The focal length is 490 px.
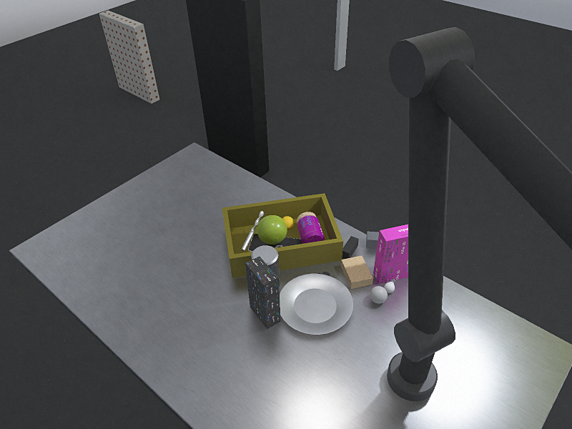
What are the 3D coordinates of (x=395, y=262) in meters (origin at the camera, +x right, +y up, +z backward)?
(0.275, -0.121, -1.236)

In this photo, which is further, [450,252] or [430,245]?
[450,252]

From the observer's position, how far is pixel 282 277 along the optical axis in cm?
130.0

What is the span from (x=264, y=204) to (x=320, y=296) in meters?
0.319

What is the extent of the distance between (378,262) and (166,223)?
63.4 cm

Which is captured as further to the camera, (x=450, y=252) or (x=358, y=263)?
(x=450, y=252)

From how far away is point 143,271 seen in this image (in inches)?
52.24

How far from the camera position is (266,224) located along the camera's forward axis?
51.49 inches

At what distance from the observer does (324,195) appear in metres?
1.428

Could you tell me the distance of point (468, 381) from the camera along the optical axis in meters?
1.073

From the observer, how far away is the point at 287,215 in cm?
144.8

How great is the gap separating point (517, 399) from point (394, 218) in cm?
179.3

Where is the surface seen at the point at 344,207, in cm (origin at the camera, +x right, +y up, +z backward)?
(33.9, 4.0, -286.7)

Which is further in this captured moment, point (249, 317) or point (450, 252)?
point (450, 252)

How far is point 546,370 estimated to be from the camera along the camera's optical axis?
3.567ft

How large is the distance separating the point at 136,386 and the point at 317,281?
1.197m

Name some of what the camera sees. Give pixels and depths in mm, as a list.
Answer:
- cube (372, 239): 1350 mm
- box (356, 272): 1274 mm
- jar (309, 228): 1343 mm
- block (349, 247): 1336 mm

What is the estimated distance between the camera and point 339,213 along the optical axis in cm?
283.1
